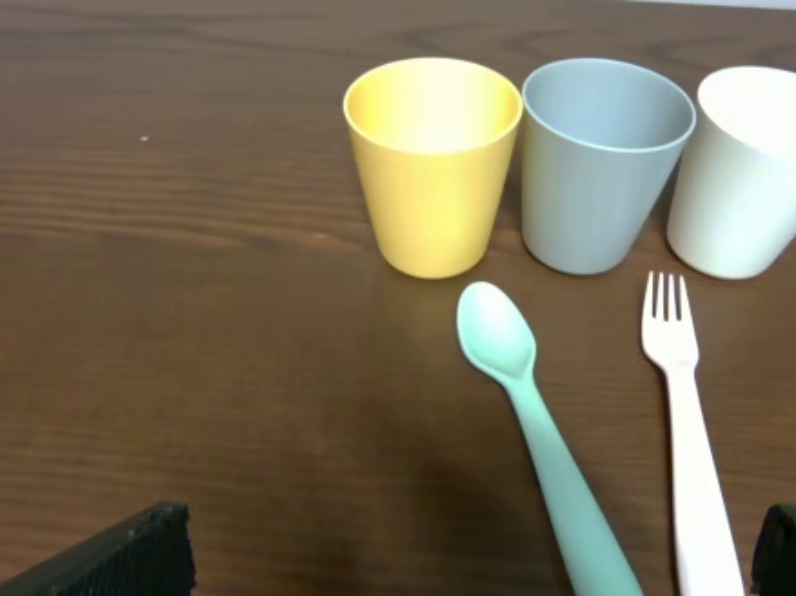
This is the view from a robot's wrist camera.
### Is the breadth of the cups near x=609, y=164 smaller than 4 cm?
No

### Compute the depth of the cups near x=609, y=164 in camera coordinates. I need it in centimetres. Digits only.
24.1

